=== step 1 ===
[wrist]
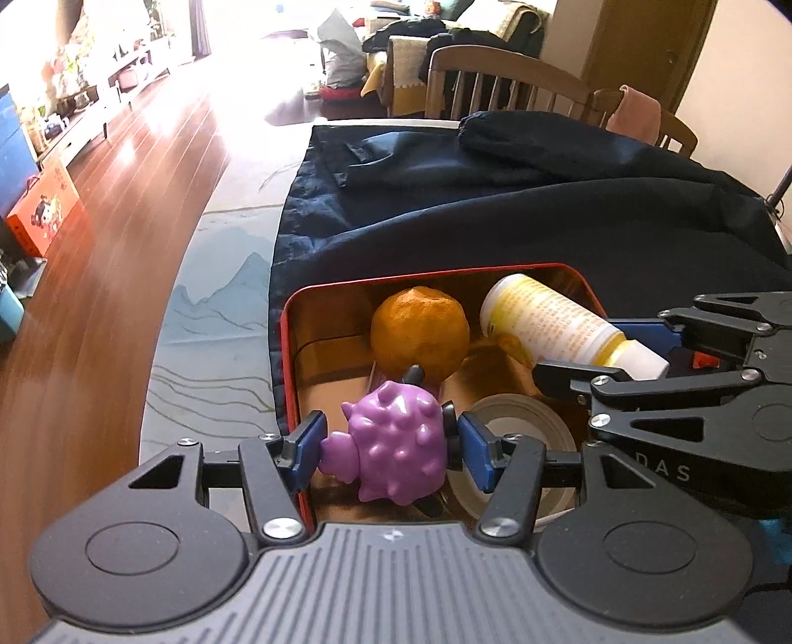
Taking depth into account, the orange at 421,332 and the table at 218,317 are 15.5 centimetres apart.
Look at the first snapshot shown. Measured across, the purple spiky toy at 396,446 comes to 4.5 centimetres.
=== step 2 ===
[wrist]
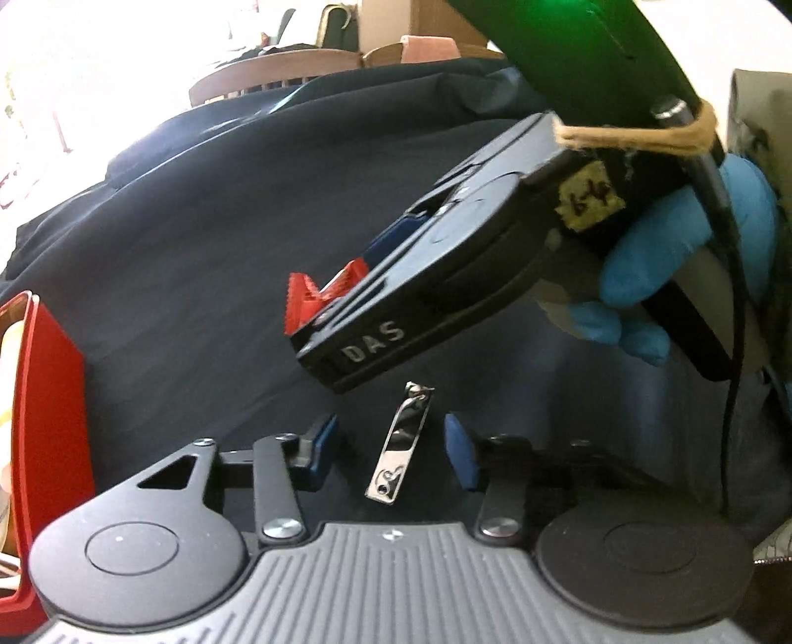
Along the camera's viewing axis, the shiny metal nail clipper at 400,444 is 15.5 centimetres out.
